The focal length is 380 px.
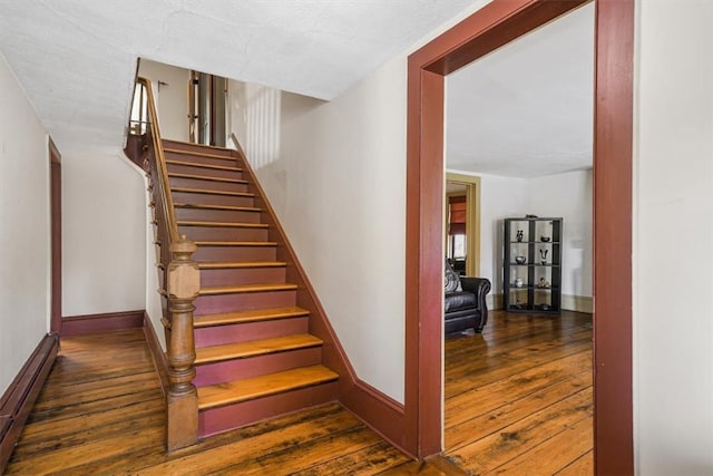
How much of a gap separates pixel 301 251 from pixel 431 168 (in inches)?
61.0

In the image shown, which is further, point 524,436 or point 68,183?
point 68,183

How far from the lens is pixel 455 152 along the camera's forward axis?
4.45 metres

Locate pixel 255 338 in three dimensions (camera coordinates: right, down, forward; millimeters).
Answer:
(-698, 695, 2637)

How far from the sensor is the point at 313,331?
2762 mm

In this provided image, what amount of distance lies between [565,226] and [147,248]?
18.7 feet

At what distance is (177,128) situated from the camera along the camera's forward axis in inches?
251

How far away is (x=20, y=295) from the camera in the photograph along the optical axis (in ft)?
7.63

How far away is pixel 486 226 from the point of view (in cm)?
585

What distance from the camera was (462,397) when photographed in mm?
2568

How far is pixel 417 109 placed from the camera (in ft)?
5.93

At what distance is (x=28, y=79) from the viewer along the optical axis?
219 cm

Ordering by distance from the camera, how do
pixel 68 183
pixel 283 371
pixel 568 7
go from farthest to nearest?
1. pixel 68 183
2. pixel 283 371
3. pixel 568 7

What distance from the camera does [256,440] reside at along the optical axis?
78.5 inches

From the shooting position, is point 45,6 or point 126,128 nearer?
point 45,6

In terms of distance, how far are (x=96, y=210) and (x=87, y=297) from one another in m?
0.98

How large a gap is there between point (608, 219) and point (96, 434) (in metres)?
2.59

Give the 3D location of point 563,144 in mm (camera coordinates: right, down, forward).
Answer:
(2205, -999, 4062)

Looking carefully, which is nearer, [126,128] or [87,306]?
[126,128]

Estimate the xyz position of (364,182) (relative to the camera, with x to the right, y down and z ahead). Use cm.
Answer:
(5, -33, 222)

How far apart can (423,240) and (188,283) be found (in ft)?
3.90

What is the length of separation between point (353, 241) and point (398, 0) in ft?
4.20

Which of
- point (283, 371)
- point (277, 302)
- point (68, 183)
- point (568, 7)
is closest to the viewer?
point (568, 7)
